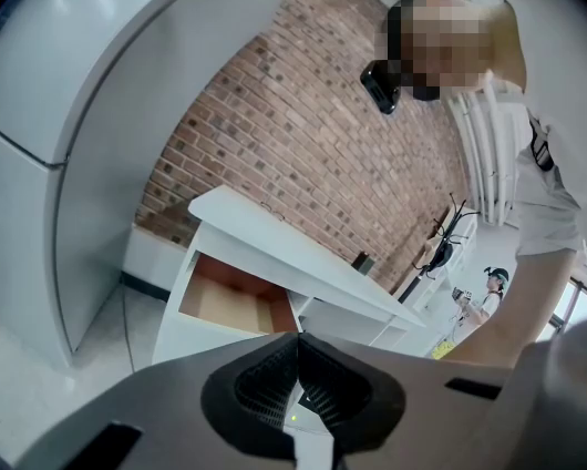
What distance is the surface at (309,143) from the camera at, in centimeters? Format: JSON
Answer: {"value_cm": 82.2}
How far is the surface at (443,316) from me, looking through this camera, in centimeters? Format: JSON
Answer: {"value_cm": 161.2}
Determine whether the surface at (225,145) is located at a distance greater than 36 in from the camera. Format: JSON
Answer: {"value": false}
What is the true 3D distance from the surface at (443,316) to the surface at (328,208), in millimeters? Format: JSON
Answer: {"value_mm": 2248}
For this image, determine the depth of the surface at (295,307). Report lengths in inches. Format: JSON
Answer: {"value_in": 17.6}
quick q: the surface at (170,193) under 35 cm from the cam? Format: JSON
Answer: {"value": false}
